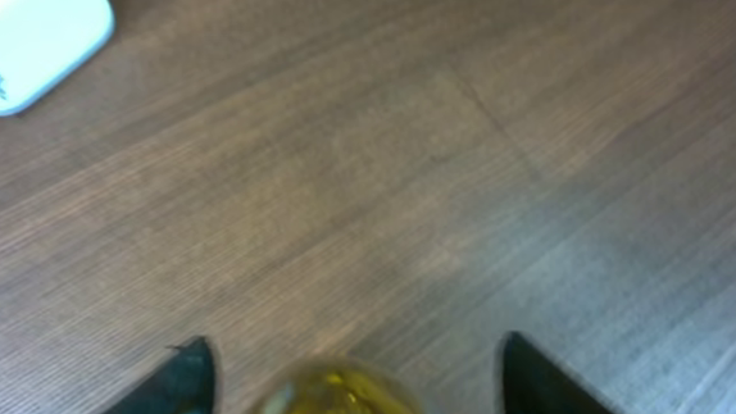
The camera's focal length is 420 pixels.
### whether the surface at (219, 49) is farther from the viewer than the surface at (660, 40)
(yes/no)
no

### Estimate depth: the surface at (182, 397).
approximately 7.6 cm

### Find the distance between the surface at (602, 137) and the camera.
approximately 25.7 cm

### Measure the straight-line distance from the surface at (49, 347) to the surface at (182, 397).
approximately 15.3 cm

